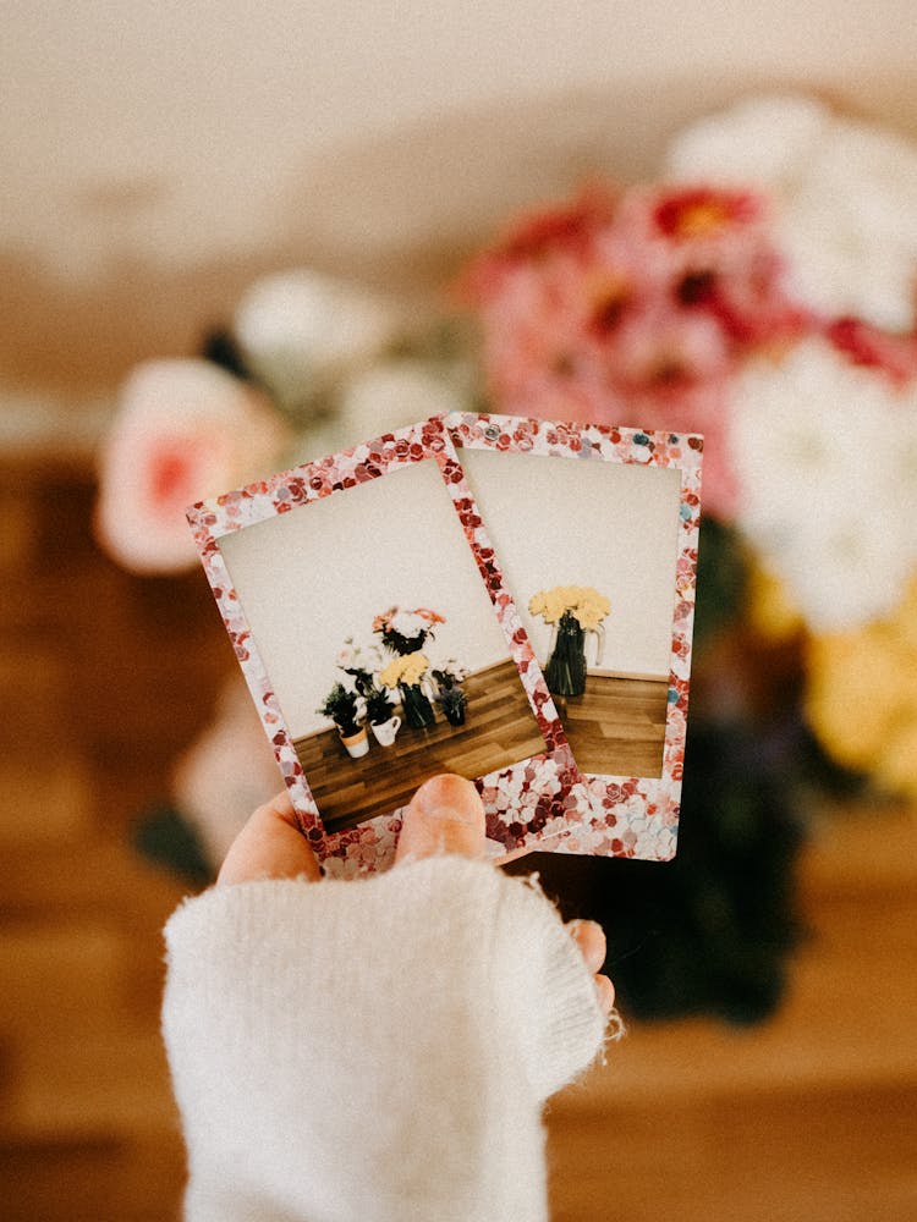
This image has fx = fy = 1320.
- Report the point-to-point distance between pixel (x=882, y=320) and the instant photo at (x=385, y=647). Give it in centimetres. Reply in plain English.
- About 12.2 centimetres apart.
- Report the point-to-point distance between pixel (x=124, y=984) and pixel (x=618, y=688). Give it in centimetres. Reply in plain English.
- About 16.2 centimetres apart.
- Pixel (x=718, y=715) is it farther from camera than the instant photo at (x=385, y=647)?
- Yes.
